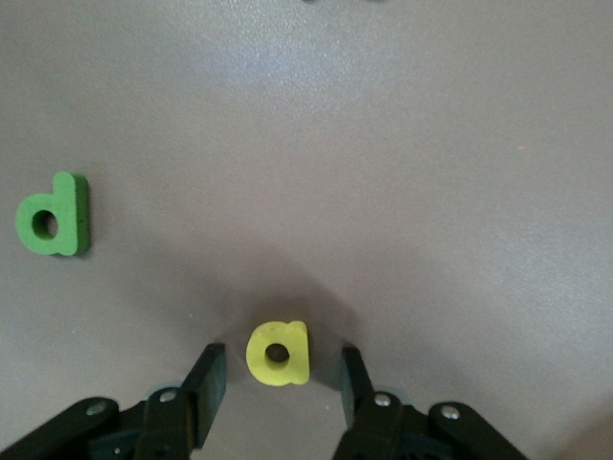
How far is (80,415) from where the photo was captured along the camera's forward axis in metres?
0.103

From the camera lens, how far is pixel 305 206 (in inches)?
5.72

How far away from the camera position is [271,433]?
160mm

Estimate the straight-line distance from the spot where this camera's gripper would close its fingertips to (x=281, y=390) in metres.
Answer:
0.010

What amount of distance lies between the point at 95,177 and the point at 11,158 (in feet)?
0.112

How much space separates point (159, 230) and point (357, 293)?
84 mm

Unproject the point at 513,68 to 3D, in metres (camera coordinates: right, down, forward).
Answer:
(0.076, -0.060, 0.136)

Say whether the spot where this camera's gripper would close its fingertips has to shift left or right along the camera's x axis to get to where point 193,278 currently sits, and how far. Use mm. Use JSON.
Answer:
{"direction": "left", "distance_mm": 36}

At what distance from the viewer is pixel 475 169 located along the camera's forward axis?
0.141m

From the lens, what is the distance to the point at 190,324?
154 millimetres

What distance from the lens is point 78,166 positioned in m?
0.146

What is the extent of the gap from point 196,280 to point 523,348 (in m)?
0.137

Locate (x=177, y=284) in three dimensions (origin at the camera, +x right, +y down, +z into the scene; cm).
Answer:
(-5.4, 2.2, 15.2)

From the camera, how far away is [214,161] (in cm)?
14.4

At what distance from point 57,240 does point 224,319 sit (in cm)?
7.1

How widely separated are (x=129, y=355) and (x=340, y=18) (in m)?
0.159

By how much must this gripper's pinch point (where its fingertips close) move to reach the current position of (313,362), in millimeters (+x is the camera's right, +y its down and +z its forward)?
(13, -5, -9)

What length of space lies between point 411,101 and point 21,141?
15.2 centimetres

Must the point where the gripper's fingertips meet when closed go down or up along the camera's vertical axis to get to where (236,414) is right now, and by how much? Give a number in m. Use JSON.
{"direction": "down", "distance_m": 0.019}

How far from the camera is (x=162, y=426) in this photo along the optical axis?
100mm

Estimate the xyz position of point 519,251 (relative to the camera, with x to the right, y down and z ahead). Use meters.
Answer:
(0.083, 0.008, 0.146)

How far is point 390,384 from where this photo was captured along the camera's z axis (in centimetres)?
15.5
